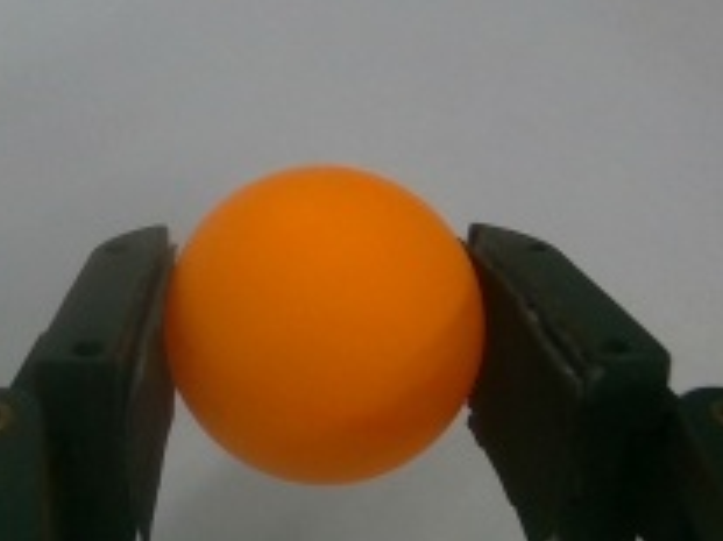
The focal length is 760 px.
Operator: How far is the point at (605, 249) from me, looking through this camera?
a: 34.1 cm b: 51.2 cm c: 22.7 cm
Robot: c
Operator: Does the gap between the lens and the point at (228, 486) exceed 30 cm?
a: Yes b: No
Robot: b
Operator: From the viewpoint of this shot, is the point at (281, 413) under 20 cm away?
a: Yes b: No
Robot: a
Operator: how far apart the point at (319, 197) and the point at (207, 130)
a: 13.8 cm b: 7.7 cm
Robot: a
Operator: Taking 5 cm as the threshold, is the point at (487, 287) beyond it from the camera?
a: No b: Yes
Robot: b
